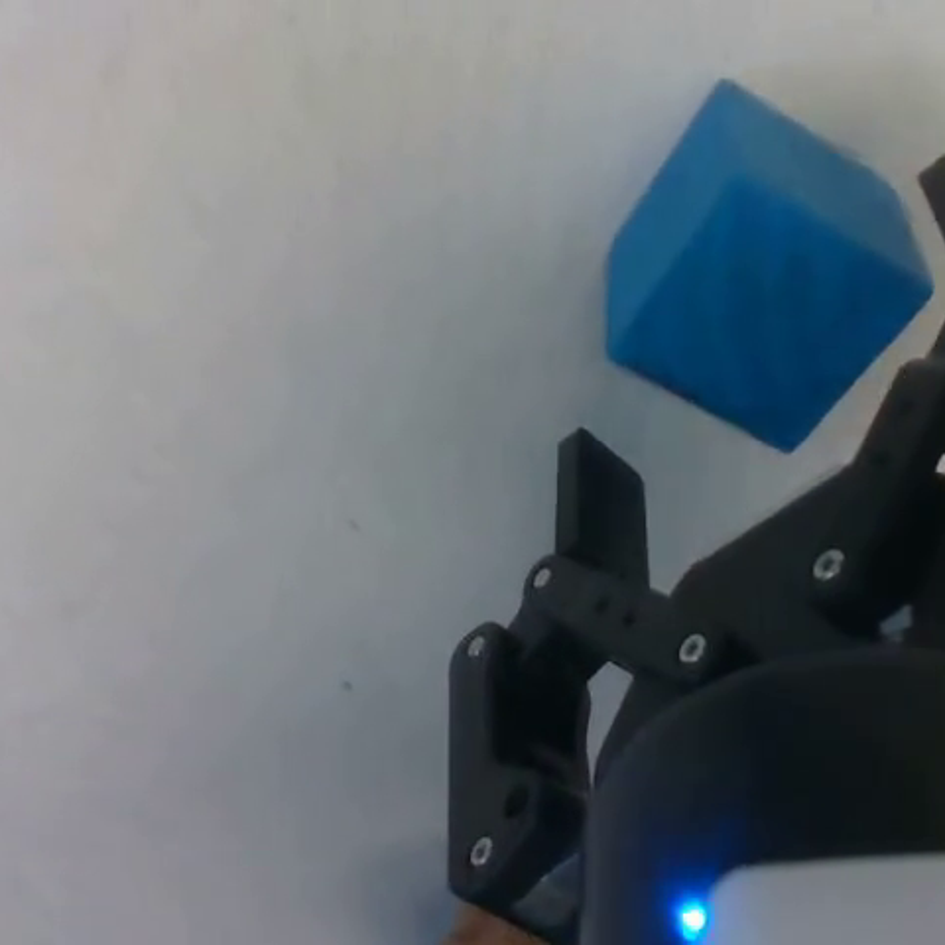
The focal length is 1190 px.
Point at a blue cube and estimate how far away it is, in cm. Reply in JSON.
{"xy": [762, 294], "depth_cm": 23.9}
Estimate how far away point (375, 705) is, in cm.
39.2
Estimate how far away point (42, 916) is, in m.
0.47
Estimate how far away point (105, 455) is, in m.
0.33
